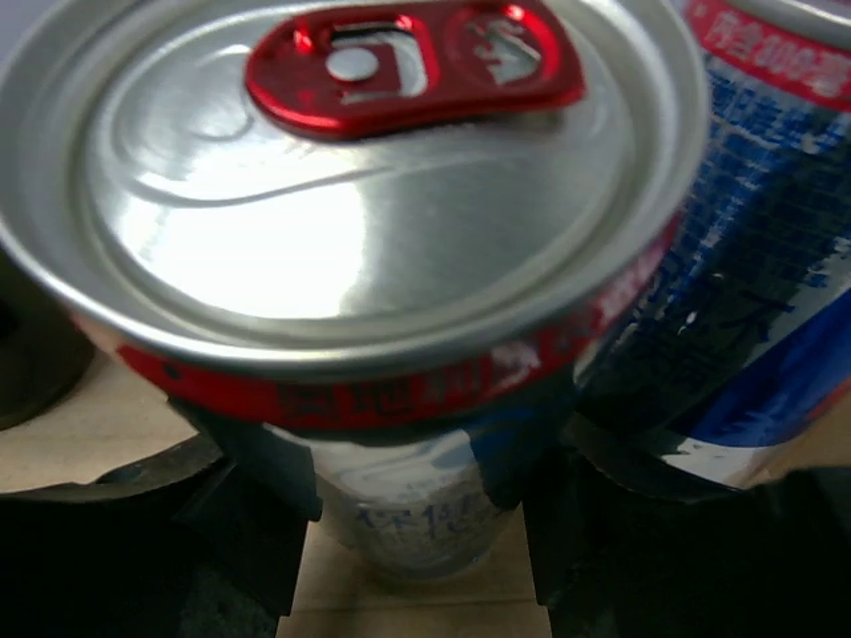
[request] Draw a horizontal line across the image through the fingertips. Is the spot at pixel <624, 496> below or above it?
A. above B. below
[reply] B
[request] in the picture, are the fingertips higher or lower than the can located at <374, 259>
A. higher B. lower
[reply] B
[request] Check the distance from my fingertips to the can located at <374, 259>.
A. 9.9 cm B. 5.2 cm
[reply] A
